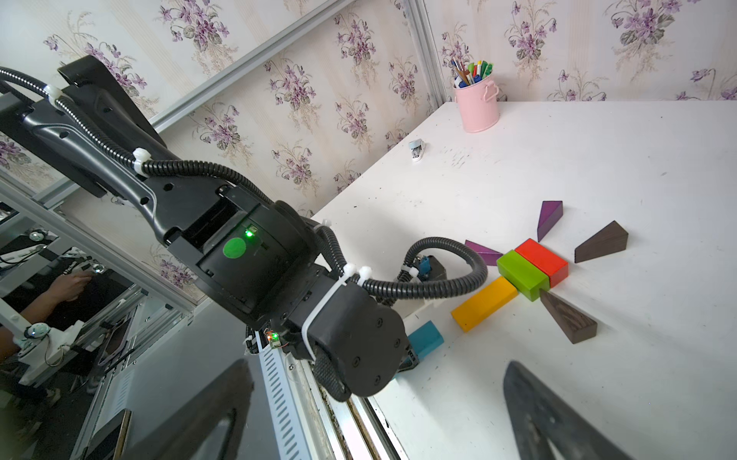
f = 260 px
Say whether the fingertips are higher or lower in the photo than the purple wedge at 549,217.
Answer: In the photo, the fingertips appear lower than the purple wedge at 549,217.
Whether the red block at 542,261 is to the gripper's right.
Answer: yes
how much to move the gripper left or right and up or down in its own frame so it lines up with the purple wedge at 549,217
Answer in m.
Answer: To center the purple wedge at 549,217 on the tool axis, the gripper moves 0.266 meters to the right and 0.072 meters down.
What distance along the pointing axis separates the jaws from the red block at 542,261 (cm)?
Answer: Close to 23.2 centimeters.
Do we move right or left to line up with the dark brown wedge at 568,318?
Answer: Easy: right.
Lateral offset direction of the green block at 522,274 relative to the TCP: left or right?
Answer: Right.
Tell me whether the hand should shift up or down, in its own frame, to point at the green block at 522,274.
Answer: To aim directly at the green block at 522,274, the end effector must shift, in its own frame, down.
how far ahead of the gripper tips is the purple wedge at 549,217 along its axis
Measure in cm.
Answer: Roughly 29.7 centimeters ahead of the tips.
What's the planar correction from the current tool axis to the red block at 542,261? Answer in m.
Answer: To line the gripper up with the red block at 542,261 in its own frame, it should move 0.227 meters to the right and 0.104 meters down.
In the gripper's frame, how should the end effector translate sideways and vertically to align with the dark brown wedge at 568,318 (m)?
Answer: Go 0.223 meters to the right and 0.130 meters down.
